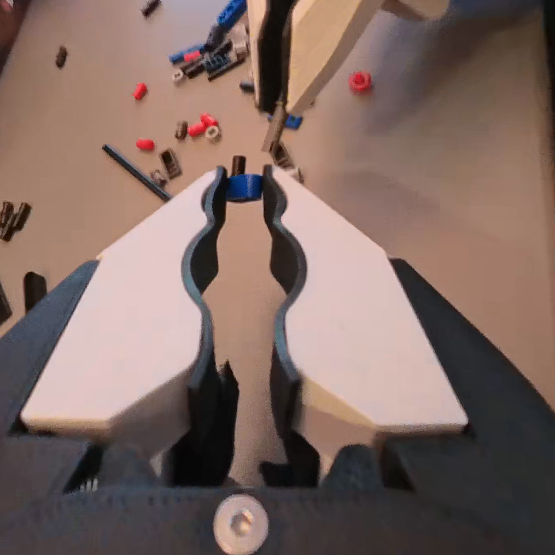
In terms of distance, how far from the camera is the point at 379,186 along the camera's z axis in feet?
0.632

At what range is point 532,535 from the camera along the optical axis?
5.9cm

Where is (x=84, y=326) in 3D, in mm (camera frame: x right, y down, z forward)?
(-35, 8, 78)

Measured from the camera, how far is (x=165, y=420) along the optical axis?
0.071 metres

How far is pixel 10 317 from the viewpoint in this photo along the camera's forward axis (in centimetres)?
22.1

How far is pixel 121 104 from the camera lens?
0.835 ft

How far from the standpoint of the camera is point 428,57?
8.17 inches

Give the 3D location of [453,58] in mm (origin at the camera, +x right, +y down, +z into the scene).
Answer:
(83, -106, 203)

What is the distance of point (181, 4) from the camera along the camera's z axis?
0.271 meters

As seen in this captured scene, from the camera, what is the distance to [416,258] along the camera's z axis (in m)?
0.179

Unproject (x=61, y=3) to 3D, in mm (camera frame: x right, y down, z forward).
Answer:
(-174, -221, 312)

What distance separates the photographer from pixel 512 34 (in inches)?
7.85
